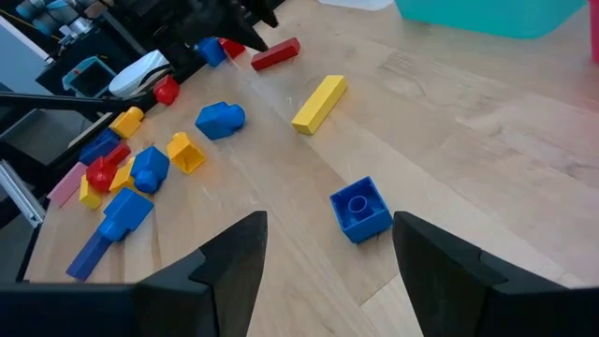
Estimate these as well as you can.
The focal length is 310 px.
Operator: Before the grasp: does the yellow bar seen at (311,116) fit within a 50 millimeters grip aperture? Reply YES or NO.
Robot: YES
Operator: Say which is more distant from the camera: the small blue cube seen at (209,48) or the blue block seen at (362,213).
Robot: the small blue cube
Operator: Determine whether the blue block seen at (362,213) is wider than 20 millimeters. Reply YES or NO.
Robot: YES
